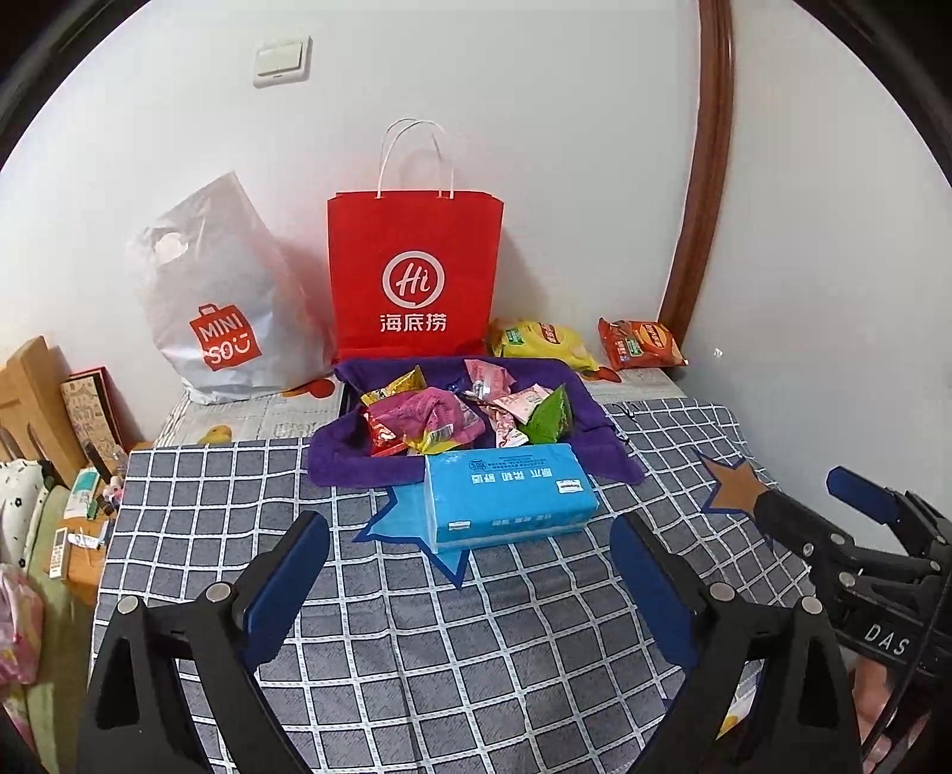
Any idea how wide the blue pack at (481, 495) is? (in mm) Leave out the unit. -> 91
Range to the purple cloth at (338, 455)? (in mm) Leave out the unit. -> 363
How far is it from the blue pack at (481, 495) over to the purple cloth at (338, 455)? (in mm) Leave out the unit. -> 155
distance camera the red paper bag at (411, 256)
(in mm) Leave out the unit. -> 451
Estimate depth: the blue pack at (481, 495). (in mm) Leave out the unit. -> 320
